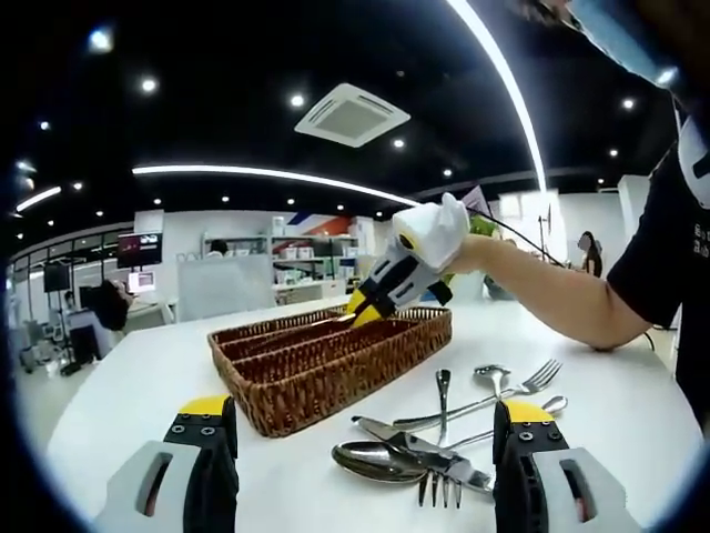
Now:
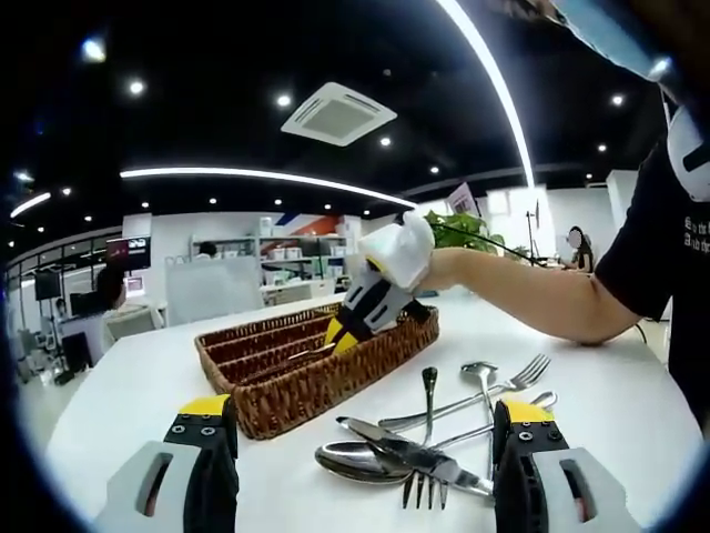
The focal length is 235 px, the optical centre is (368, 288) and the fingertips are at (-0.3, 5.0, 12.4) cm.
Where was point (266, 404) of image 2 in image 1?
[282, 402]
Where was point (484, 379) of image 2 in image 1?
[497, 382]
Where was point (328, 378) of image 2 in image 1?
[344, 377]
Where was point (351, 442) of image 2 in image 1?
[366, 441]
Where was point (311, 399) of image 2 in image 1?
[326, 397]
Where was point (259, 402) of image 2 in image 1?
[274, 399]
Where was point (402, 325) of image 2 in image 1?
[416, 327]
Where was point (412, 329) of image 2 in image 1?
[426, 330]
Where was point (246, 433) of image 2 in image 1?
[261, 431]
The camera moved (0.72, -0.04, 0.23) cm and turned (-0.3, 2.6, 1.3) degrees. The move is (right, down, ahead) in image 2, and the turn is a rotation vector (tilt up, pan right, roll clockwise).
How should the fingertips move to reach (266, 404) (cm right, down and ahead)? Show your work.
In image 1: (282, 402)
Lens distortion: too large to triangulate
Estimated depth: about 16.0 cm
Right of the camera: about -8.2 cm
Down from the camera: about 9.4 cm
Offset = (right, down, depth) - fingertips = (-8.2, 9.4, 16.0) - (-0.3, 5.0, 12.4) = (-7.9, 4.4, 3.6) cm
Between the fingers? no
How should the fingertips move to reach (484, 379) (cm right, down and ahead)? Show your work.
In image 1: (497, 382)
Lens distortion: too large to triangulate
Estimated depth: about 21.0 cm
Right of the camera: about 12.0 cm
Down from the camera: about 9.4 cm
Offset = (right, down, depth) - fingertips = (12.0, 9.4, 21.0) - (-0.3, 5.0, 12.4) = (12.3, 4.4, 8.6) cm
Between the fingers? no
